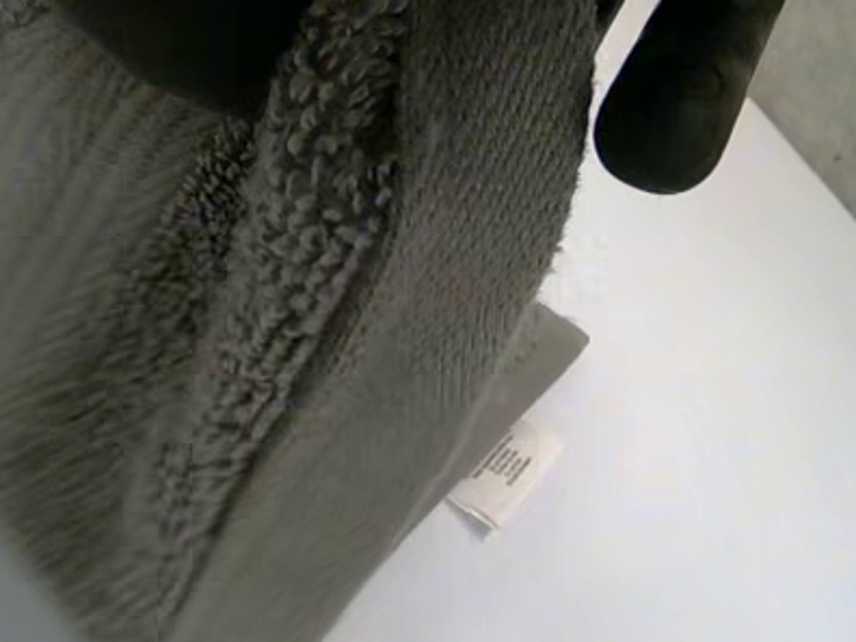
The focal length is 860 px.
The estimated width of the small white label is 1.8 cm.
